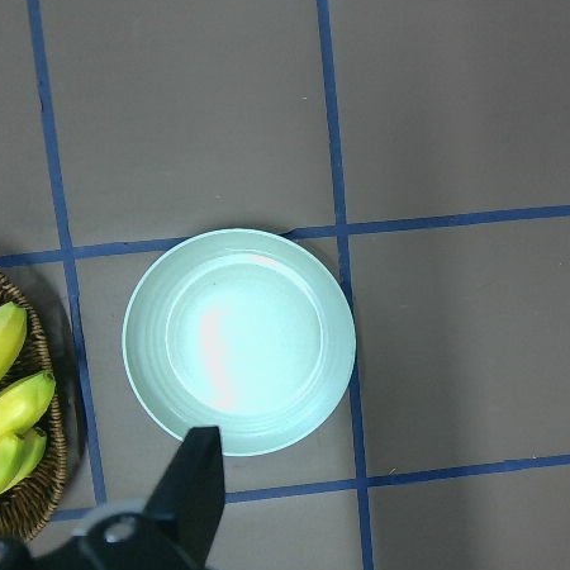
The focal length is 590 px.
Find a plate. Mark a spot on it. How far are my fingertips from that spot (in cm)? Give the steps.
Where the fingertips would meet: at (399, 436), depth ≈ 15.9 cm
Plate: at (238, 332), depth ≈ 52.1 cm
Ahead = object depth - fingertip depth = 52.1 - 15.9 = 36.2 cm
Right of the fingertips ≈ -11.5 cm
Down from the fingertips ≈ -0.4 cm
Total distance = √(ahead² + right² + down²) = √(36.2² + (-11.5)² + (-0.4)²) = 38.0 cm
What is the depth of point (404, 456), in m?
0.553
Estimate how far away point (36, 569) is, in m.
0.097
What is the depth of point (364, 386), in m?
0.542
